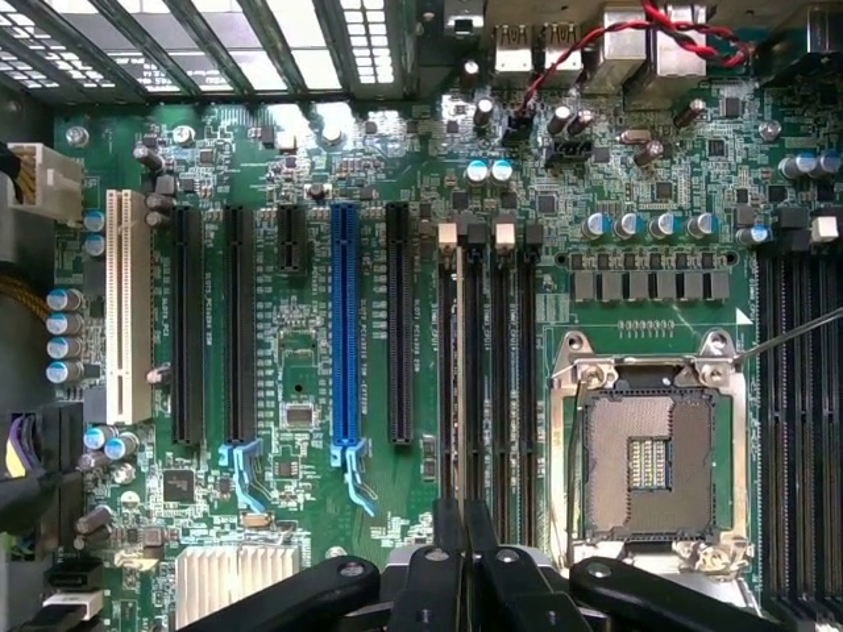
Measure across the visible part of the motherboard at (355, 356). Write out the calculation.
Real span ≈ 27.0 cm
Opposite edges: (50, 368), (756, 342)
Span in pixels = sqrt((756 - 50)^2 + (368 - 342)^2) = 706 px
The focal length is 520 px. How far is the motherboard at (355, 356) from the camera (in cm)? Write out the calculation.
Depth = focal length * real span / span in pixels = 520 * 27.0 / 706 = 19.9 cm
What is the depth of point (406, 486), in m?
0.201
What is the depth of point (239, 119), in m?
0.203
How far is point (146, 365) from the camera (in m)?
0.196
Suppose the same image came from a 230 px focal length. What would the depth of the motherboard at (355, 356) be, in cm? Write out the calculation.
Depth = focal length * real span / span in pixels = 230 * 27.0 / 706 = 8.8 cm
